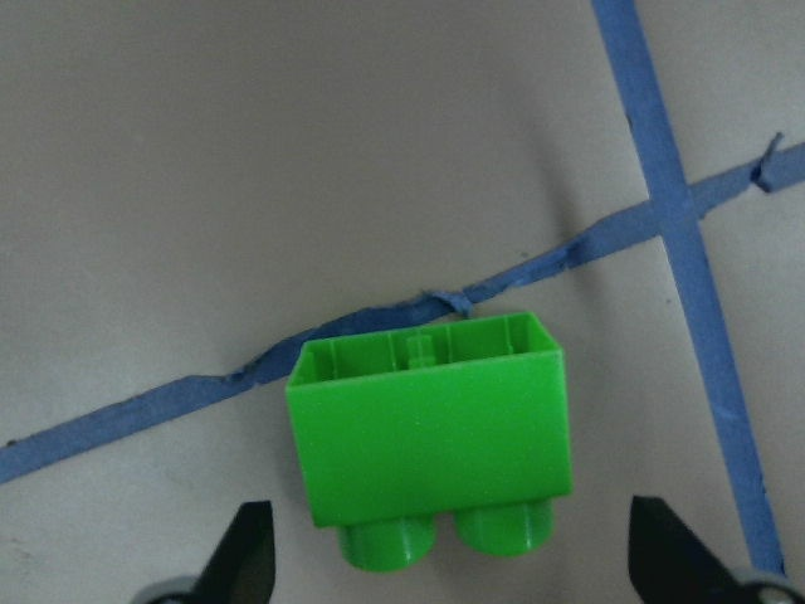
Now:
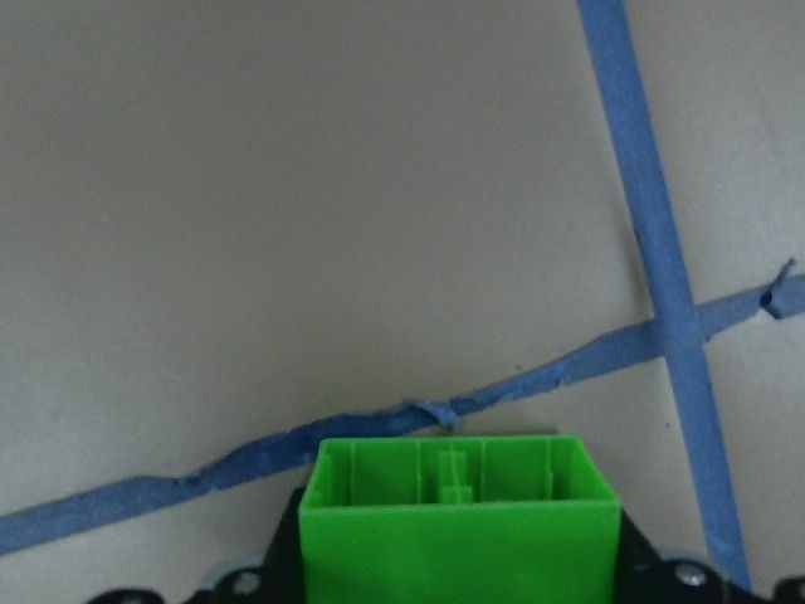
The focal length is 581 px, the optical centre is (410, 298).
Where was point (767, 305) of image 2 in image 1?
[758, 179]
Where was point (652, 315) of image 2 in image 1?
[647, 196]
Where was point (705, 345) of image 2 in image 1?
[699, 222]
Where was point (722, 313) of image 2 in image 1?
[715, 191]
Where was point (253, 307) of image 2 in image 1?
[277, 214]
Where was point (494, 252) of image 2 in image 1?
[495, 146]
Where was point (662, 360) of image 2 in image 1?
[659, 239]
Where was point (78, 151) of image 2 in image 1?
[109, 80]
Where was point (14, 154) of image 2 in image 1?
[53, 87]
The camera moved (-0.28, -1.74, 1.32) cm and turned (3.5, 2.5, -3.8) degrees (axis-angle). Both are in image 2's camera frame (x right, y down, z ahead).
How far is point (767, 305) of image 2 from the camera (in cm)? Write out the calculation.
In image 1: (758, 179)
Lens distortion: small
With the camera's turn undone = (758, 179) rotated by (-3.5, -2.5, 3.8) degrees = (727, 240)
Shift in y = 240 − 305 = -65 px
Pixels from centre = 240 − 298 = -58 px
Depth = (focal length × move down − pixels from centre × move ahead) / shift = (581 × (-1.74) − (-58) × 1.32) / (-65) = (-1010.94 − (-76.56)) / (-65) = -934.38 / (-65) = 14.4 cm
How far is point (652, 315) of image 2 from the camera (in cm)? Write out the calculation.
In image 1: (647, 196)
Lens distortion: small
With the camera's turn undone = (647, 196) rotated by (-3.5, -2.5, 3.8) degrees = (621, 248)
Shift in y = 248 − 315 = -67 px
Pixels from centre = 248 − 298 = -50 px
Depth = (focal length × move down − pixels from centre × move ahead) / shift = (581 × (-1.74) − (-50) × 1.32) / (-67) = (-1010.94 − (-66)) / (-67) = -944.94 / (-67) = 14.1 cm
